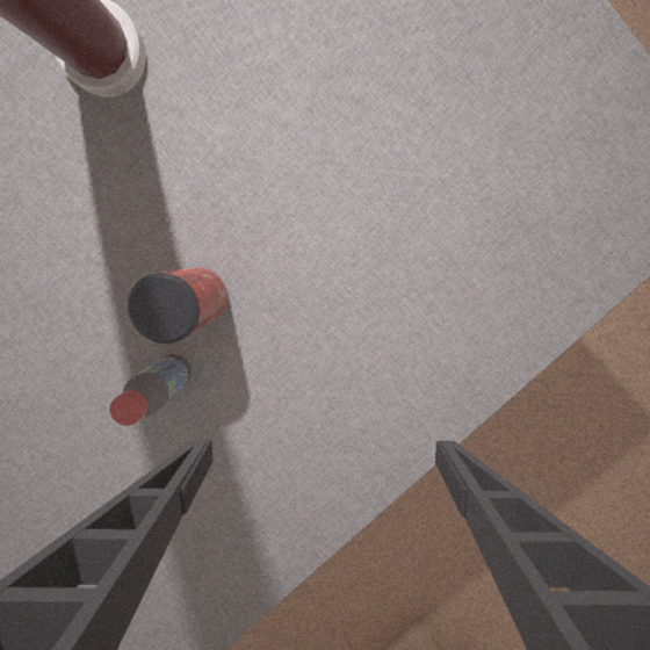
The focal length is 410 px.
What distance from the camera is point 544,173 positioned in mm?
473

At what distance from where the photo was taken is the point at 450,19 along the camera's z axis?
444 millimetres

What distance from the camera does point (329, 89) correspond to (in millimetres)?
455

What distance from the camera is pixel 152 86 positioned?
453 mm

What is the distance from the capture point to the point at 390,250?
19.16 inches

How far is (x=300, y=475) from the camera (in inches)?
21.13

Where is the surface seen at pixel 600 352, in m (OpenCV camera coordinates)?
(0.892, 0.088, 1.332)

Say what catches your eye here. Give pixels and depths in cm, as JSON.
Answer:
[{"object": "bottle", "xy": [150, 389], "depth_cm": 40.8}, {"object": "can", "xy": [175, 303], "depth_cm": 37.3}]

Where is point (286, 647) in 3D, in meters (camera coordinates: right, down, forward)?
(-0.144, 1.190, 1.520)

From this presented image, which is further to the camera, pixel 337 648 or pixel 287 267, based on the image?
pixel 337 648

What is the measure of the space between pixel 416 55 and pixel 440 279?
9.72 inches

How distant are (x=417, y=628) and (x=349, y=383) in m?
1.414

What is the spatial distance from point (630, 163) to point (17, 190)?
70.2cm

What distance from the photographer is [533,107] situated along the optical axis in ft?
1.510

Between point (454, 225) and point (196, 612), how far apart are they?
61.8 centimetres

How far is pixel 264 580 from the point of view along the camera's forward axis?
0.564 m

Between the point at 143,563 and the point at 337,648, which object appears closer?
the point at 143,563
